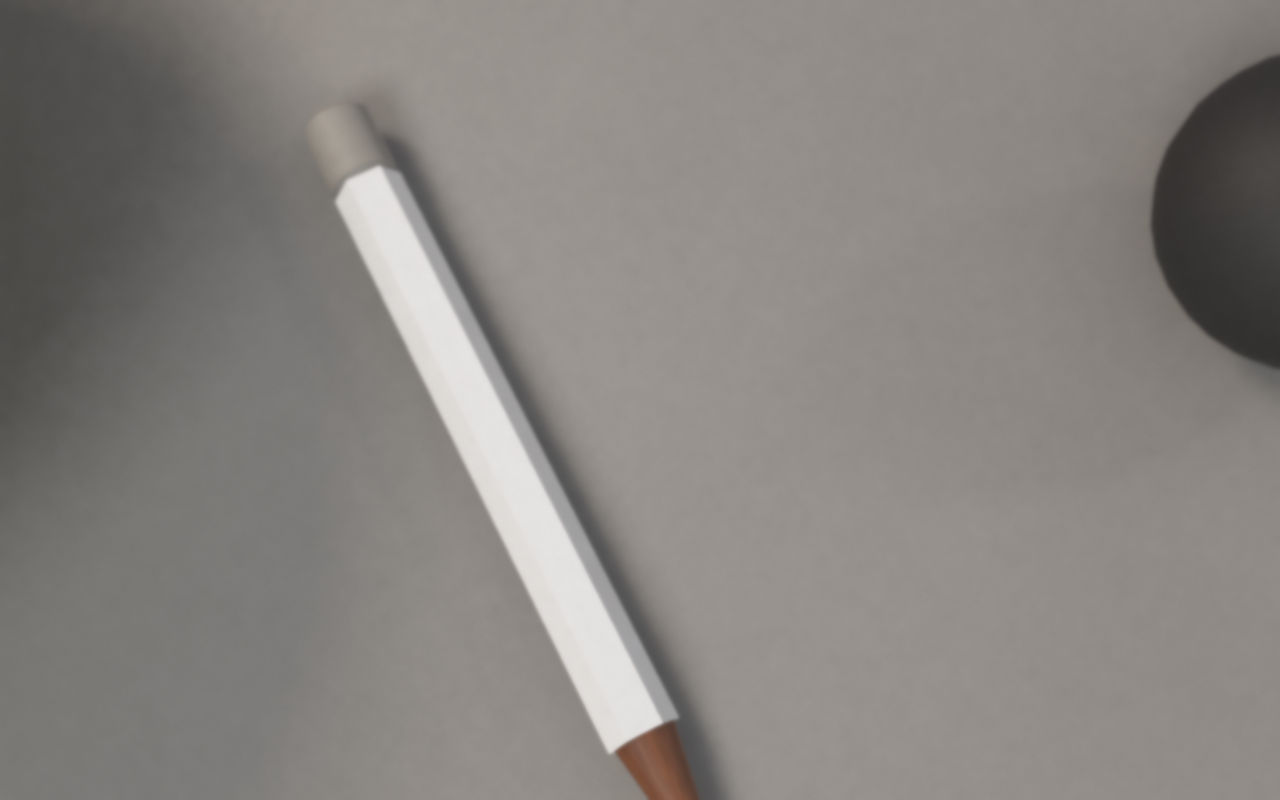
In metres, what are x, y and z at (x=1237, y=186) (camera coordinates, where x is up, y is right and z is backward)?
(0.026, 0.073, -0.198)

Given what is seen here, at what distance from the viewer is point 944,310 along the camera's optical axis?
23.0cm

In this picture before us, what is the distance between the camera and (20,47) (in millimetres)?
242

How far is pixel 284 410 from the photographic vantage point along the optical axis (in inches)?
8.83

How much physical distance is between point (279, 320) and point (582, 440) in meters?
0.047

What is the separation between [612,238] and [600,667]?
64 mm

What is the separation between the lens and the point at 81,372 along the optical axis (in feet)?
0.741

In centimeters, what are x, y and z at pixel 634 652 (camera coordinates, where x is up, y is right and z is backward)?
(-3.2, -0.1, -20.7)

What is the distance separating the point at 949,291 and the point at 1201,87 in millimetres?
52

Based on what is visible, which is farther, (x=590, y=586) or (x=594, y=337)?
(x=594, y=337)

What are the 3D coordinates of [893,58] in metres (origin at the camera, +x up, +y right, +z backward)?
(0.052, 0.038, -0.242)

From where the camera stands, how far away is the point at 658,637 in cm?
21.5

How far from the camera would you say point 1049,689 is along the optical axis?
213 millimetres

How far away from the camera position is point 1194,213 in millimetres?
203

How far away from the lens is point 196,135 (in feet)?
0.779

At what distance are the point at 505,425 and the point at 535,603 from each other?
0.078 ft

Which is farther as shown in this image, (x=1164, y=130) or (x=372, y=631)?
(x=1164, y=130)

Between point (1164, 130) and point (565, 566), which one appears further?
point (1164, 130)

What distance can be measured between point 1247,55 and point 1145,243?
0.036 m

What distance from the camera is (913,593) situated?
0.217 metres
